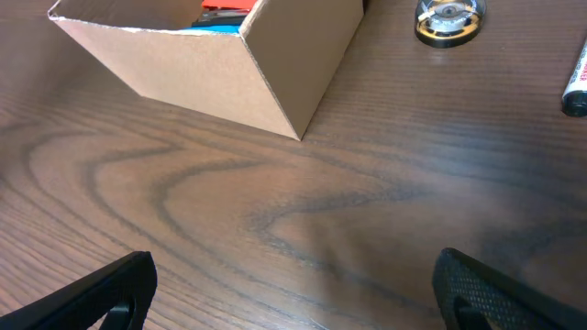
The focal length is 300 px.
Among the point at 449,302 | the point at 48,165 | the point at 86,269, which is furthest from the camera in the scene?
the point at 48,165

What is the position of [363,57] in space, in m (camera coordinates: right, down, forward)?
(0.059, -0.086, 0.239)

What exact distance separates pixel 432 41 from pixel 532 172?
115 mm

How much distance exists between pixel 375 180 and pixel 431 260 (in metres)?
0.056

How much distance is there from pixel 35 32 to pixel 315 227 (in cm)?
55.6

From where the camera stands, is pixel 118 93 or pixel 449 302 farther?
pixel 118 93

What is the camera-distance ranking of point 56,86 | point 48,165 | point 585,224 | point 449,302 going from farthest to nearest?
point 56,86
point 48,165
point 585,224
point 449,302

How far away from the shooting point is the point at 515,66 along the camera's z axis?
0.196 meters

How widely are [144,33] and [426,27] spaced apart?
0.196 meters

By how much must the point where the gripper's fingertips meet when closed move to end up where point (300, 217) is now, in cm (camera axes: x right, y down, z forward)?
(0.6, 0.1, 10.1)

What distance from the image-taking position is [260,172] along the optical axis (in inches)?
8.67

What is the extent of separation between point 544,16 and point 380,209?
0.591ft

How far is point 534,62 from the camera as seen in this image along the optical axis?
193 millimetres

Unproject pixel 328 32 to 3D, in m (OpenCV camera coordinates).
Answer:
(0.027, -0.093, 0.211)

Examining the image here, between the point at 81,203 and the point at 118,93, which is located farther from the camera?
the point at 118,93

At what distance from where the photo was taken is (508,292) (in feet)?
0.216

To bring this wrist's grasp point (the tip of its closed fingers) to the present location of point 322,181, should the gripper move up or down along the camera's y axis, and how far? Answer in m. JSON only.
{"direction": "up", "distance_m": 0.023}

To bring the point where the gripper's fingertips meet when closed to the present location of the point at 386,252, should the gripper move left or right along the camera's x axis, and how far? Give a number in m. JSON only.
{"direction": "right", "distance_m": 0.055}

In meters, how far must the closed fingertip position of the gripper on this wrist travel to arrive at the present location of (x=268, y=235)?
0.104

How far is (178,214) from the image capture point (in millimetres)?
226

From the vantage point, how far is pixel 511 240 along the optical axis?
15.4 cm

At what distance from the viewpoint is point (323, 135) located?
21.8 cm

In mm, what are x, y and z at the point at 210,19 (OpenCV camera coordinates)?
(-81, -145, 298)

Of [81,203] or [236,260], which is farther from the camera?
[81,203]

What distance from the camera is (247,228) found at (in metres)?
0.203

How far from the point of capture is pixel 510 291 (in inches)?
2.65

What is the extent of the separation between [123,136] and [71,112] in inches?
3.97
